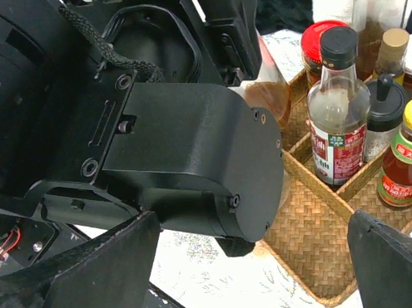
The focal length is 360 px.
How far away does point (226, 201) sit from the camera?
0.417 feet

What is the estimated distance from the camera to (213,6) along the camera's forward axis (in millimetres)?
215

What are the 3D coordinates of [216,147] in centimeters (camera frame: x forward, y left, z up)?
(11.7, -0.4, 0.2)

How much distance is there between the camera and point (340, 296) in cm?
36.1

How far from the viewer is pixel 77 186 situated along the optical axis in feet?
0.442

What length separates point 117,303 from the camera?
0.354ft

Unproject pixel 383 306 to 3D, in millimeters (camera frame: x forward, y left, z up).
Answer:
(100, -53, -46)

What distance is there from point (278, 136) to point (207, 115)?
0.138ft

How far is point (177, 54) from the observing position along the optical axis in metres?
0.207

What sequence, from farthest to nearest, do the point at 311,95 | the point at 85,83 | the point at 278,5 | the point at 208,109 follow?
the point at 278,5 → the point at 311,95 → the point at 85,83 → the point at 208,109

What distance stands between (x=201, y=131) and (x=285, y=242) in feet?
1.270

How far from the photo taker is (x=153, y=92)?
0.135 meters

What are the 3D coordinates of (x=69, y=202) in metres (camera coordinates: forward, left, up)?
(0.172, 0.062, -0.023)

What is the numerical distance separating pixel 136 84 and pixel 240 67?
0.117m

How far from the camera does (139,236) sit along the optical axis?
12.8cm

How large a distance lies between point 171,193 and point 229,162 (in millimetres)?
30

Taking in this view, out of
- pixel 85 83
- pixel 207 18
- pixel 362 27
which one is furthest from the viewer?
pixel 362 27

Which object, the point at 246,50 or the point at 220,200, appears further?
the point at 246,50

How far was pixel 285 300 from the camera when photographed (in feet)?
1.425

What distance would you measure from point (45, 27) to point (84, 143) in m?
0.043

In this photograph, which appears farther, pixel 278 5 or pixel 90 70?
pixel 278 5

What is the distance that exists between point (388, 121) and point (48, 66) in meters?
0.362
